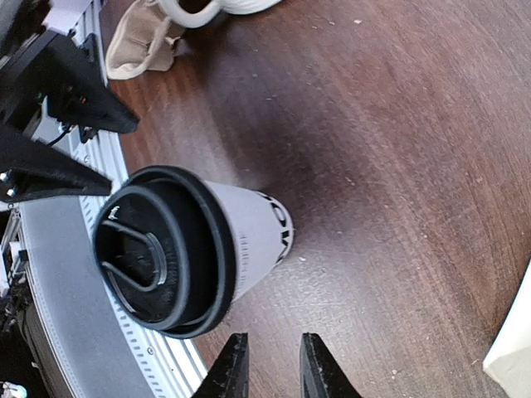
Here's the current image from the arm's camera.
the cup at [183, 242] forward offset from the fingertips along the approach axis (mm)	27
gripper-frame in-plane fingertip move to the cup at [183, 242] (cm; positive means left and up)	3.5, 2.8
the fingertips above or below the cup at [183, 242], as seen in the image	below
